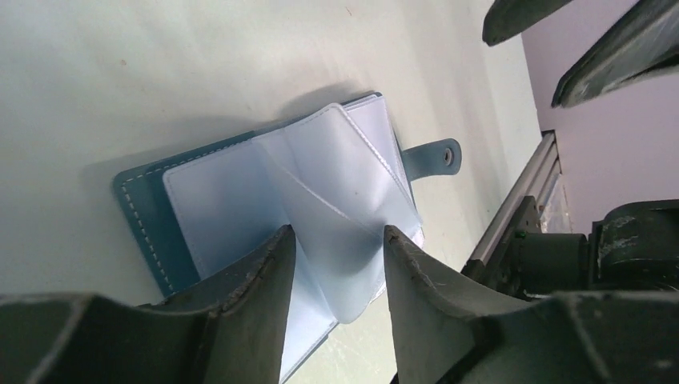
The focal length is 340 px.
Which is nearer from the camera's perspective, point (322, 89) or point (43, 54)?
point (43, 54)

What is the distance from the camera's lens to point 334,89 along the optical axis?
0.188 m

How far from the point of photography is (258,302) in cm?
8.3

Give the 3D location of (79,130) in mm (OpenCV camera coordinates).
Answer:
(-80, -19, 104)

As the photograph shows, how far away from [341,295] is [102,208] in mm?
97

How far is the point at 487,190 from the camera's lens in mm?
340

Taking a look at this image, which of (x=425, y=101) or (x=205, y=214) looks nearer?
(x=205, y=214)

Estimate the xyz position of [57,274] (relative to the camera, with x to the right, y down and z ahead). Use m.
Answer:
(-0.081, 0.023, 0.097)

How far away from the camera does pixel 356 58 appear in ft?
0.670

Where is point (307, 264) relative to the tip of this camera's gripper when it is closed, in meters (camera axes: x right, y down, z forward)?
(-0.014, 0.015, 0.010)

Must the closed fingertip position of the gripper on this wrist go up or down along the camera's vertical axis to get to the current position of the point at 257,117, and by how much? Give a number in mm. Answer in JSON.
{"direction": "up", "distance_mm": 51}

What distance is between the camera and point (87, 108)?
0.347ft

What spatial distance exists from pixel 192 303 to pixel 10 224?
0.064 m

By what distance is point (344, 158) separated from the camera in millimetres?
150

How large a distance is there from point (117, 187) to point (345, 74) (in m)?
0.132

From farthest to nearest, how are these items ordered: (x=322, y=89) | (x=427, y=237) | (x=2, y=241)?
(x=427, y=237)
(x=322, y=89)
(x=2, y=241)

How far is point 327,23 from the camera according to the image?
0.188m

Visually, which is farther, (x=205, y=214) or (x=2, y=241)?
(x=205, y=214)

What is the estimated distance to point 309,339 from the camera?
6.40 inches

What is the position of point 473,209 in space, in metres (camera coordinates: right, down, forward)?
(0.121, 0.015, 0.313)

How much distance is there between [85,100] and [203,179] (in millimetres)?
42

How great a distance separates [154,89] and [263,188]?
53mm

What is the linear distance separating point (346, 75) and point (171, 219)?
0.127m

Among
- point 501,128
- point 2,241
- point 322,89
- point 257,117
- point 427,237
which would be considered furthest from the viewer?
point 501,128

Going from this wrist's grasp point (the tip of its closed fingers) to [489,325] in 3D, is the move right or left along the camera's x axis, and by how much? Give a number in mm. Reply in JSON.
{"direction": "right", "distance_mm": 21}

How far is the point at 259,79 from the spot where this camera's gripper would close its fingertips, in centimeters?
7.7

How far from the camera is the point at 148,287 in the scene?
114mm
